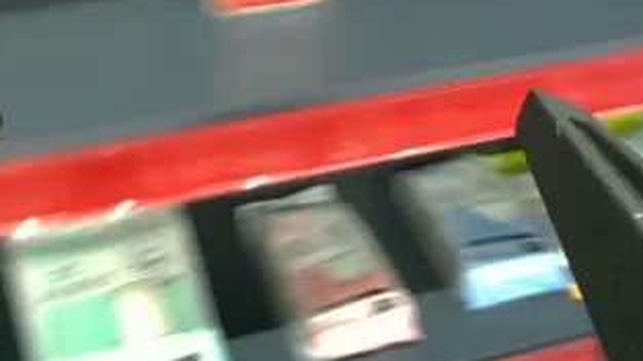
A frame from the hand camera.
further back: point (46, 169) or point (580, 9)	Point (580, 9)
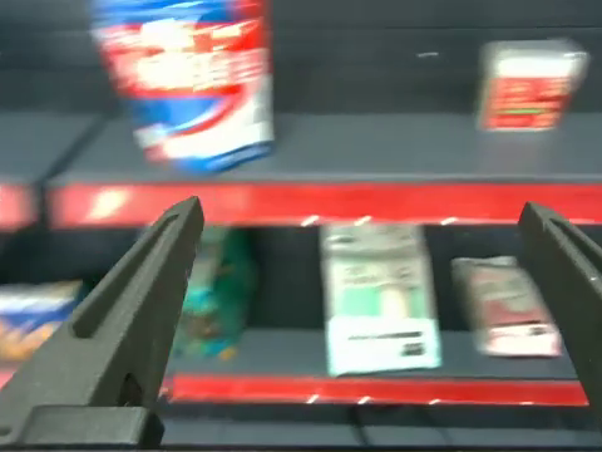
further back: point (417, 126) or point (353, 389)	Point (353, 389)
